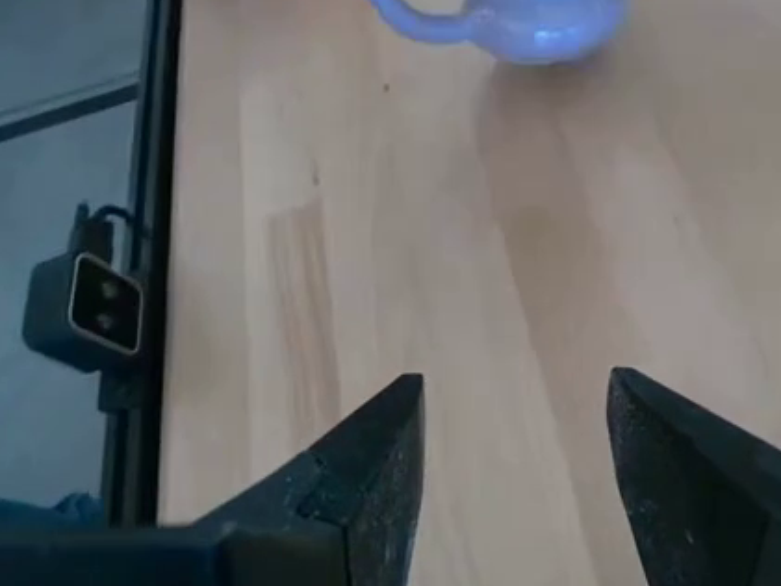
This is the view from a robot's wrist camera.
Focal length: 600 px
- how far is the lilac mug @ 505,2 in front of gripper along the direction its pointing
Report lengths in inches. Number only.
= 8.7
